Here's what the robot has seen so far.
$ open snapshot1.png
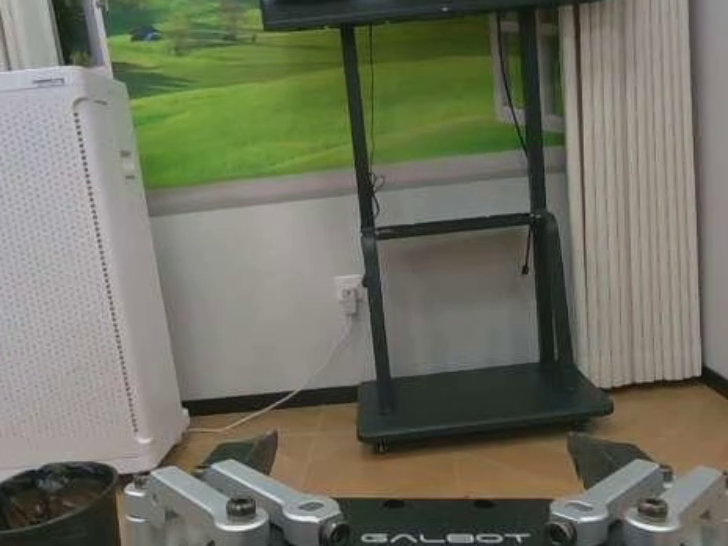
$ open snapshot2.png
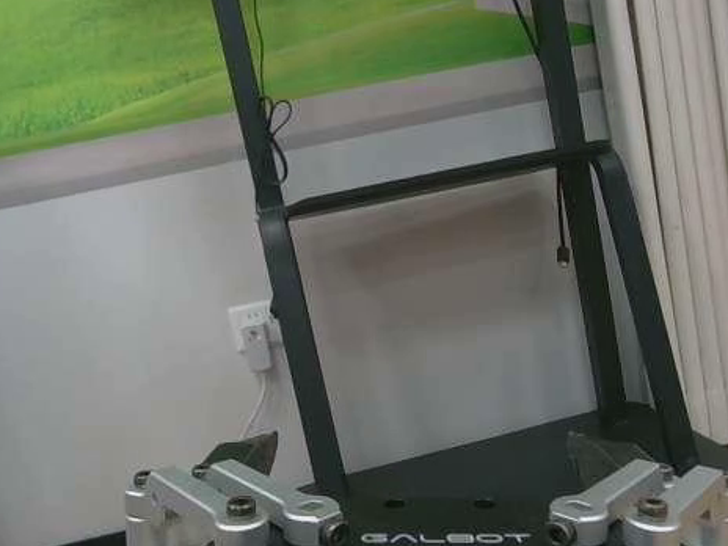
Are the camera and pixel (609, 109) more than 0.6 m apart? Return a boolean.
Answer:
true
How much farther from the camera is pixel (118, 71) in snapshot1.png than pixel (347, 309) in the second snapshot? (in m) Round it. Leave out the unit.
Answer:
0.8
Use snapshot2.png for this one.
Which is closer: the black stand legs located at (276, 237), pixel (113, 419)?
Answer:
black stand legs located at (276, 237)
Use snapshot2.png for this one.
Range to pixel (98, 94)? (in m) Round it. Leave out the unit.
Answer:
1.1
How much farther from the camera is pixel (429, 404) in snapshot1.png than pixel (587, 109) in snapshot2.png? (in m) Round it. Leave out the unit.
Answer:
0.6
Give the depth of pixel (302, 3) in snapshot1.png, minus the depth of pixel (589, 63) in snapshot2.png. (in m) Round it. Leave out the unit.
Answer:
0.5
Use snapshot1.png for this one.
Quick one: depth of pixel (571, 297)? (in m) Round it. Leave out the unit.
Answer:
1.9
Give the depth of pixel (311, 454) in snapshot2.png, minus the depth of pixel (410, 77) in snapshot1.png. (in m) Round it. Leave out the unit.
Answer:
-1.0
